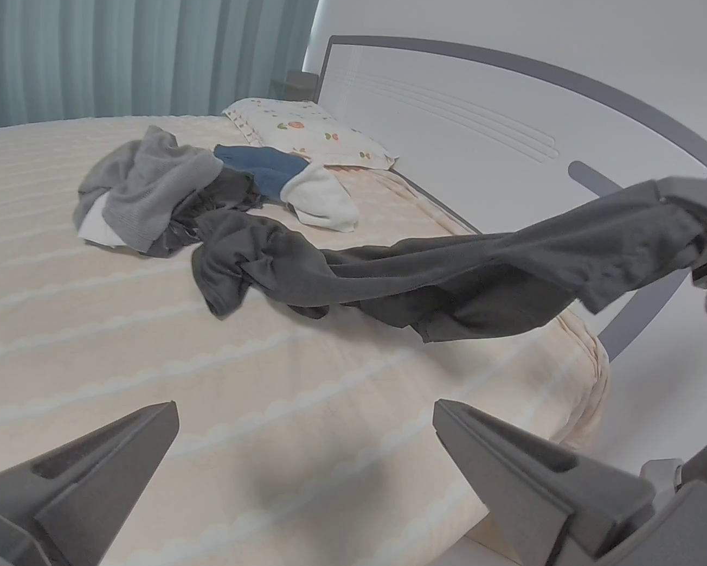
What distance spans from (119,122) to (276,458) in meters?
1.190

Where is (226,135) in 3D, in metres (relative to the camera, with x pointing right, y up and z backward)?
(-0.412, 0.497, -0.805)

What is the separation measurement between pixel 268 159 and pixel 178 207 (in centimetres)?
20.3

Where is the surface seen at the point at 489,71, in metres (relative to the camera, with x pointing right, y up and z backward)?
(0.359, 0.507, -0.569)

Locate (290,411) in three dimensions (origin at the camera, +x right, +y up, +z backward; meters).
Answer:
(-0.055, -0.120, -0.246)

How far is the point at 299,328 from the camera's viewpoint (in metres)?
0.324

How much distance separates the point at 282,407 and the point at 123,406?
0.145 meters

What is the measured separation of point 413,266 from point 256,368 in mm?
180

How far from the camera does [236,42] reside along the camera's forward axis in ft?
3.506

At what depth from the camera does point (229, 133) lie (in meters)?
0.830

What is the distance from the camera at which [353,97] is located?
0.986 meters

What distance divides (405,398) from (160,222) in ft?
1.219

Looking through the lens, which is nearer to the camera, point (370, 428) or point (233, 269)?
point (370, 428)

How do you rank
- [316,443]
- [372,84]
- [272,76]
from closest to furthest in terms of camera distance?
[316,443], [372,84], [272,76]

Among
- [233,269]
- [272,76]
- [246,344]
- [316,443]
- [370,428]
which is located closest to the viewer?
[316,443]

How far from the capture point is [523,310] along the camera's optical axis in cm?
20.6

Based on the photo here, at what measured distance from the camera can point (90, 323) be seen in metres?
0.220

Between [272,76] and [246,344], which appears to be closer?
[246,344]

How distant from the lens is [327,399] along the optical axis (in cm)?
26.8

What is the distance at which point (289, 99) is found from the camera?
129.0 centimetres

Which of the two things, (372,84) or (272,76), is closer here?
(372,84)

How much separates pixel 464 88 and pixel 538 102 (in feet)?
0.688

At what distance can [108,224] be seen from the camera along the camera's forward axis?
27.5cm
